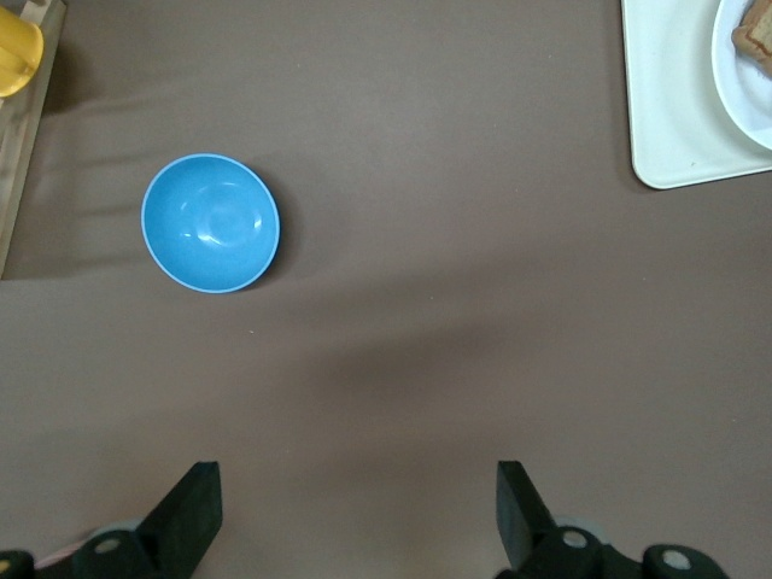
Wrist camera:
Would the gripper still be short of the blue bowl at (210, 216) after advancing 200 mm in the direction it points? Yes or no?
Yes
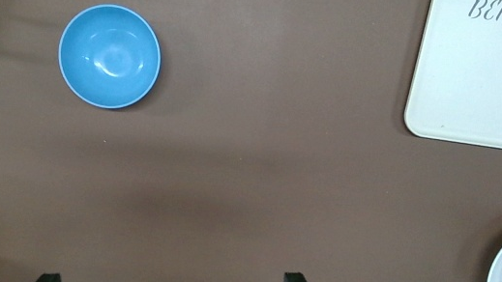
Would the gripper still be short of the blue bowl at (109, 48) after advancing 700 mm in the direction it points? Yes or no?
No
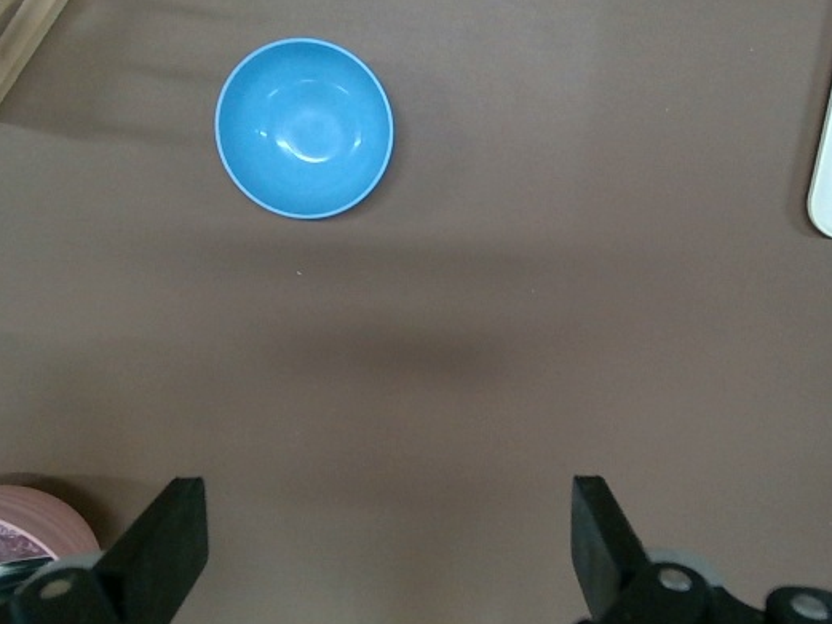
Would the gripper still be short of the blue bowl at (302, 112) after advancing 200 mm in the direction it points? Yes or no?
Yes
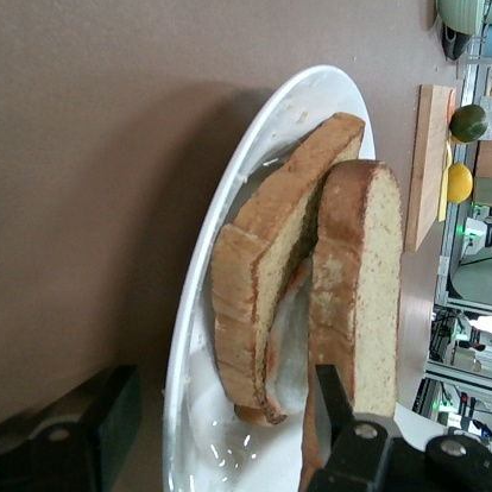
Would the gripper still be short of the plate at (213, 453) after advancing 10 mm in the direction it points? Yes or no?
Yes
